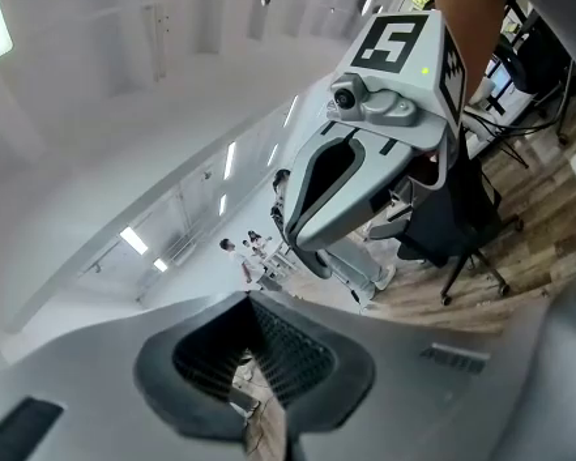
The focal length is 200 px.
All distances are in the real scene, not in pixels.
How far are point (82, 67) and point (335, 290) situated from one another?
151.87 inches

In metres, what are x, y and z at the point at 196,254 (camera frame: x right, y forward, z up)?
(-2.843, 5.804, -0.812)

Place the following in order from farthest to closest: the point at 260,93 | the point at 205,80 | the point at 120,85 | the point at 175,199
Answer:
the point at 175,199 > the point at 260,93 > the point at 205,80 > the point at 120,85

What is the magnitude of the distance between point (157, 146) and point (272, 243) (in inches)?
171.47

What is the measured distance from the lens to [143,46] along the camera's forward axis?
115.9 centimetres

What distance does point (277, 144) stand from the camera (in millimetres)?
6418

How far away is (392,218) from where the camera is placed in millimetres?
2462

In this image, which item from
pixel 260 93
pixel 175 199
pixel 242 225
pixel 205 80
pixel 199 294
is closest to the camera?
pixel 205 80

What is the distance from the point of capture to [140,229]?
3407 mm

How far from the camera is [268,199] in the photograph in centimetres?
648.6

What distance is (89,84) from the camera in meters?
0.960

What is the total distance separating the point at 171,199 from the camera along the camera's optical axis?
383.7 centimetres

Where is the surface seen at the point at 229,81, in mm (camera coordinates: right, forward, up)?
(-741, 2165, 2061)

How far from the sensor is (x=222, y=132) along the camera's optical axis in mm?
1811

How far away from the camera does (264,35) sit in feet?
8.534

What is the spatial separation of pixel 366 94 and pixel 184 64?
10.182ft

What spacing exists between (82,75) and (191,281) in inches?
222.52

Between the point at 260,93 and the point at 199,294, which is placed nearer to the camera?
the point at 260,93

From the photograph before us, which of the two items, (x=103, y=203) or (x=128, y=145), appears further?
(x=128, y=145)

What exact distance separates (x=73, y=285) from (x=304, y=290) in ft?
13.683

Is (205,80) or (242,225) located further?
(242,225)

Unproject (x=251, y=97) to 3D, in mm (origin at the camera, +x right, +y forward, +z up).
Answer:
(-430, 2233, 1779)

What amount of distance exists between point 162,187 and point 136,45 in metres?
1.647
